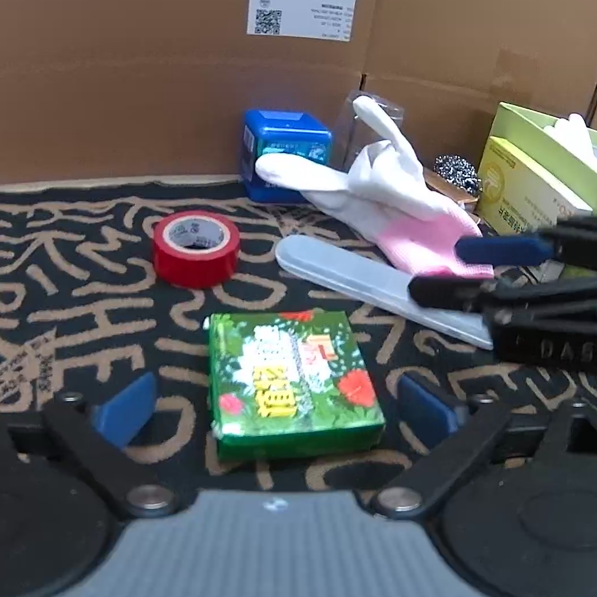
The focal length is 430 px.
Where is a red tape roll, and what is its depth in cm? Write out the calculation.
Location: (182, 257)
Edge pixels: (153, 250), (238, 250)
Span in the image = 238 - 153 = 85 px
Actual span ≈ 4.4 cm
Depth = focal length * actual span / span in the image = 430 * 4.4 / 85 = 22.3 cm
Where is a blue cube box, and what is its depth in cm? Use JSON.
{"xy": [296, 133], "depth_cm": 27.7}
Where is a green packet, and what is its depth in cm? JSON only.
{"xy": [290, 384], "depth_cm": 15.4}
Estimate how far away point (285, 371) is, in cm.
15.8
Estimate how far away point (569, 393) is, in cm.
18.8
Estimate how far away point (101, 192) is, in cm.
28.0
